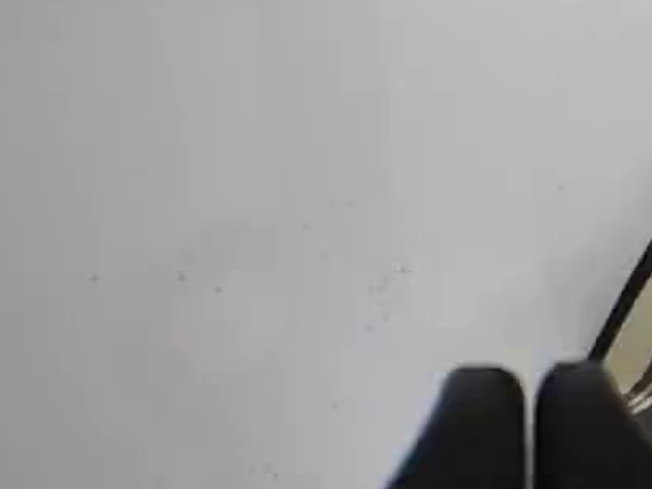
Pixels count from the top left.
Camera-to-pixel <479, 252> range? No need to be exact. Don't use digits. thirty-one centimetres
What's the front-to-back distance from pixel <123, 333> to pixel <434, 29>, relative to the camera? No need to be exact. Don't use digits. six centimetres
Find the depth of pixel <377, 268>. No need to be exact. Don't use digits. thirty-one centimetres
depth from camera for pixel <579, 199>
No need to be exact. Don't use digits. thirty-three centimetres
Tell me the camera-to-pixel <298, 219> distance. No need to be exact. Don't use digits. thirty-one centimetres
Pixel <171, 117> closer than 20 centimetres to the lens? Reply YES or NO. NO
